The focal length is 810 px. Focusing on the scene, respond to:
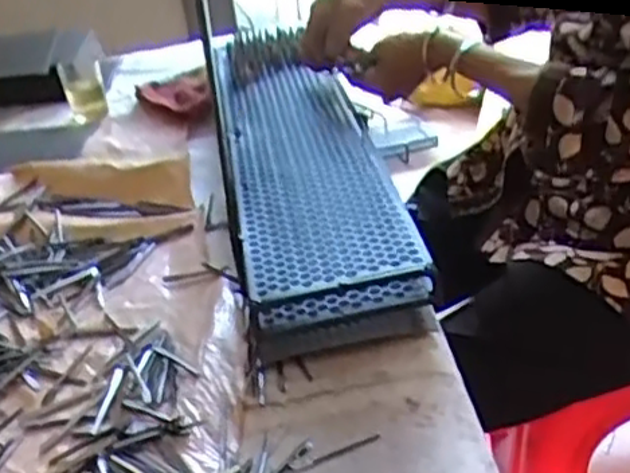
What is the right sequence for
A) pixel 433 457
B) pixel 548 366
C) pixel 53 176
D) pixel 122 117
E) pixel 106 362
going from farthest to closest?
pixel 122 117, pixel 53 176, pixel 548 366, pixel 106 362, pixel 433 457

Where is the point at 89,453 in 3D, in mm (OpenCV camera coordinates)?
(-161, 155, 581)

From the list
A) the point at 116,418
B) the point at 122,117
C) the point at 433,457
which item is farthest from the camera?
the point at 122,117

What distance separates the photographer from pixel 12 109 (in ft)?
3.919

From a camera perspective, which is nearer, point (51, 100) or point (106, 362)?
point (106, 362)

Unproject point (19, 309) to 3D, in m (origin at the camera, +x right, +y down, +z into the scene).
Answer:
(-0.274, 0.068, 0.757)

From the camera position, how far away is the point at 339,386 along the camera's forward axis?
0.609 meters

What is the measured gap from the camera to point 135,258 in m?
0.809

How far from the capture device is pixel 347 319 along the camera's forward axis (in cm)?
64.1

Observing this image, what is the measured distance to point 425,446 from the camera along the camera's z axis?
0.556m

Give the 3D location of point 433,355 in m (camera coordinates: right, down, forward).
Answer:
(0.093, 0.094, 0.635)

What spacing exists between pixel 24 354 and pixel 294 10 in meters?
1.532

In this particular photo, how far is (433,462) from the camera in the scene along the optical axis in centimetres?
54.1

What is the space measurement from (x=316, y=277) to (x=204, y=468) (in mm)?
167

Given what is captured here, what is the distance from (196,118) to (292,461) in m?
0.559

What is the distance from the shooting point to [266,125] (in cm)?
92.0

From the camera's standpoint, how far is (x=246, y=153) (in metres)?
0.819

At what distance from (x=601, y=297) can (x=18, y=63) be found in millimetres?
873

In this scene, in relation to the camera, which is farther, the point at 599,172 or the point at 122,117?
the point at 122,117

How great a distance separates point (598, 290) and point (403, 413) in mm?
265

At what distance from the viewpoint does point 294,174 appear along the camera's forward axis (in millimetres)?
765

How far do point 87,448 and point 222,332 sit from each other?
0.142 meters
